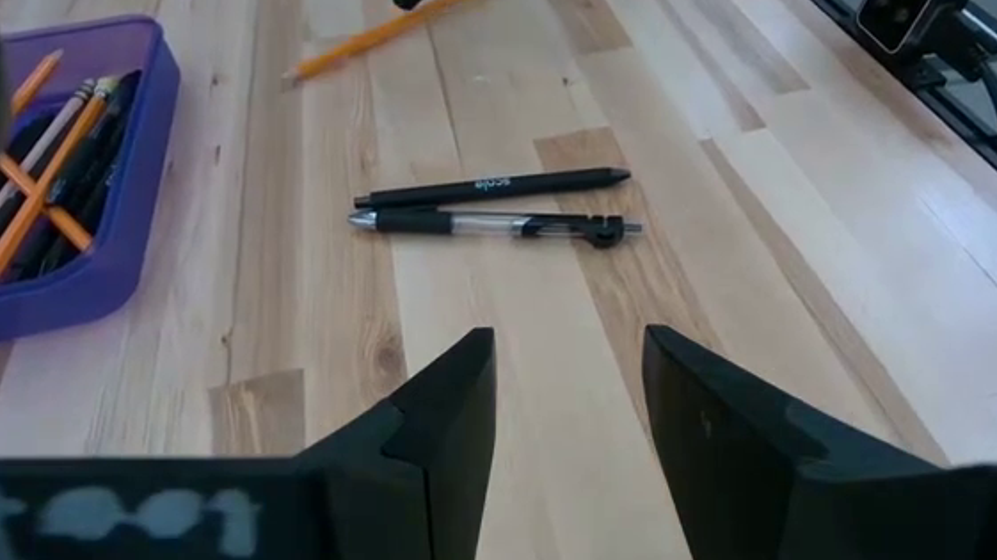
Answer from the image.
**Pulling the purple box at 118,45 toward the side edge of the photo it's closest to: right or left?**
left

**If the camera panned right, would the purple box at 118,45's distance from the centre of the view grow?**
yes

